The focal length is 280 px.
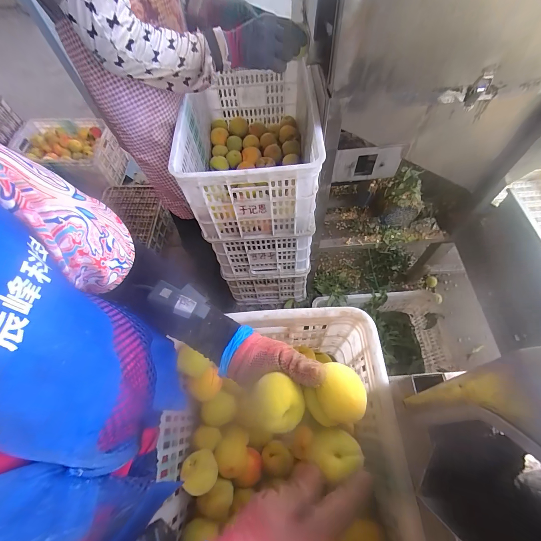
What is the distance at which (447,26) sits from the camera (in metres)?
0.623

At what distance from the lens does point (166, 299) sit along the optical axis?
31.9 centimetres

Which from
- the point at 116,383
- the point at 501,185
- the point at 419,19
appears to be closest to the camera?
the point at 116,383

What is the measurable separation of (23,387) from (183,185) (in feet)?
1.793

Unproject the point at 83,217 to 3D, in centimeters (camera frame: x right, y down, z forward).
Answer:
(-17.1, -4.9, 25.6)

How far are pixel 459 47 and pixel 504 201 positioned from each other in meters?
0.613

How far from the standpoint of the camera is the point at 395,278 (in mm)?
1575

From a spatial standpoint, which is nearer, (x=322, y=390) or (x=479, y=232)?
(x=322, y=390)

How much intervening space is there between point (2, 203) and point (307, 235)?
72.7 centimetres

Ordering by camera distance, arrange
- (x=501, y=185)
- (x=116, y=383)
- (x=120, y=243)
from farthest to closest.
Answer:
(x=501, y=185) → (x=120, y=243) → (x=116, y=383)

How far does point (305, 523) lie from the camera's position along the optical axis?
9.97 inches

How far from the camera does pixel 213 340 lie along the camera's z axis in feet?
1.154

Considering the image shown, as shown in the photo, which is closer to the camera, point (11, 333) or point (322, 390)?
point (11, 333)

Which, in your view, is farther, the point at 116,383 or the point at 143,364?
the point at 143,364

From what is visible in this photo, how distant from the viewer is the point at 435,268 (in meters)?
1.496

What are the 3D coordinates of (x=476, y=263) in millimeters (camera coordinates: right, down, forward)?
(897, -29, 1220)

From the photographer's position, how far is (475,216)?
110.0cm

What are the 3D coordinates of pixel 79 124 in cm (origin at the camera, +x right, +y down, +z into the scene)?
(-120.3, -92.2, 176.7)

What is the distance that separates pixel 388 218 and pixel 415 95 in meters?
0.512

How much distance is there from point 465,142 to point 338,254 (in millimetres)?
867

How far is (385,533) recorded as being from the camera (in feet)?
1.320

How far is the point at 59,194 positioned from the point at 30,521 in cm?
22.6

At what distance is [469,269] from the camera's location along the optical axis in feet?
4.099
